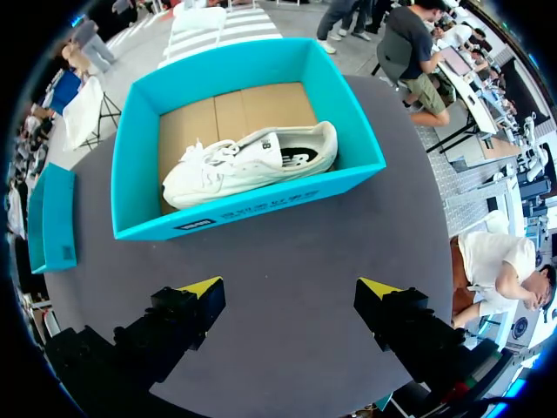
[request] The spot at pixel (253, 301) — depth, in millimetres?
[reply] 301 mm
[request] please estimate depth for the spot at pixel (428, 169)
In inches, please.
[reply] 15.4 in
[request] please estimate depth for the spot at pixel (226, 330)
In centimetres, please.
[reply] 28.6 cm
